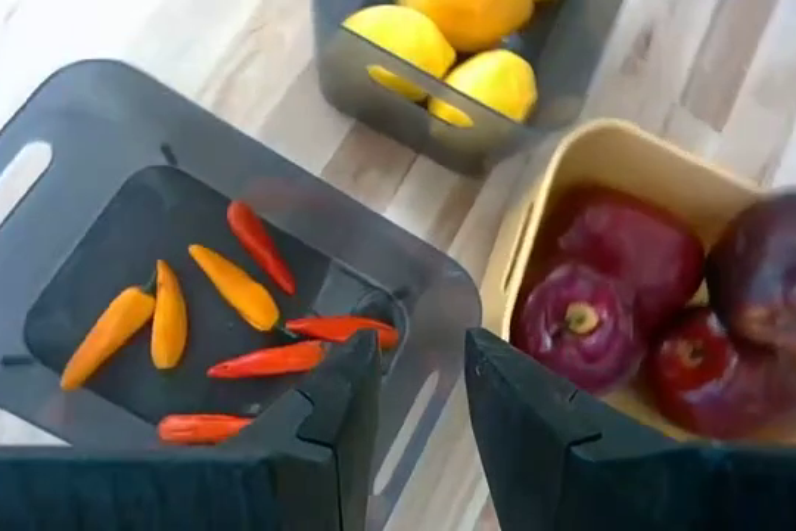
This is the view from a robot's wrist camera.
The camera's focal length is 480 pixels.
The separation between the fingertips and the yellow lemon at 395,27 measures 199 millimetres.
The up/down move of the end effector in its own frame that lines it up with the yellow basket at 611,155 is 27 millimetres up.
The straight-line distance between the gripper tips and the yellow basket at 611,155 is 187 millimetres.
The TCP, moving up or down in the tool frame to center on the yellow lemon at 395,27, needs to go 89 millimetres up.
